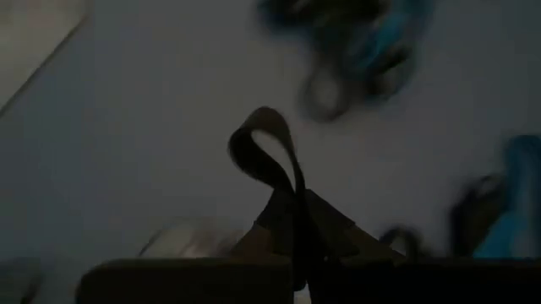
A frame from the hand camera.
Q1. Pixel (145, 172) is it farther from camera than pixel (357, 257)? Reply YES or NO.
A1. YES

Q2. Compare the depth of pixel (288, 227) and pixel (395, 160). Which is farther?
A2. Pixel (395, 160) is deeper.

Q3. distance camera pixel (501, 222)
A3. That's 11.5 inches.

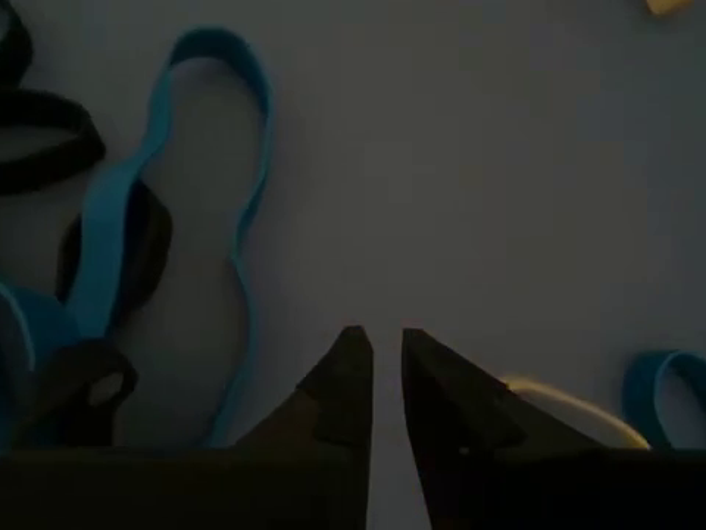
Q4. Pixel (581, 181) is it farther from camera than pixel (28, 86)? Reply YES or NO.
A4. YES

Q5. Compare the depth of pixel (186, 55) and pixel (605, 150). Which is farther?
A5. Pixel (605, 150) is deeper.

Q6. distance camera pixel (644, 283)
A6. That's 7.8 inches.

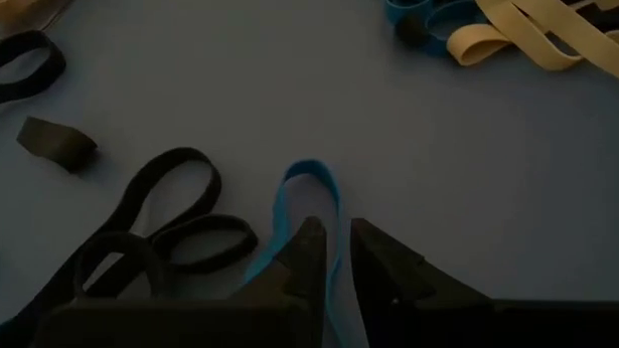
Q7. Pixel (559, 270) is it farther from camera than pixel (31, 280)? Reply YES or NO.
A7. NO

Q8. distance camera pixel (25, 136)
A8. That's 8.7 inches.

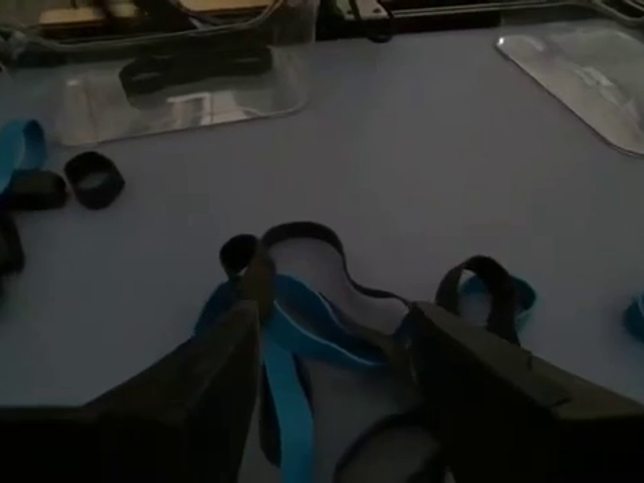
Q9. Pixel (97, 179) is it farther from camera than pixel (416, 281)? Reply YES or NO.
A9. YES

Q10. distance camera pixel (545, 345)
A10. That's 9.0 inches.

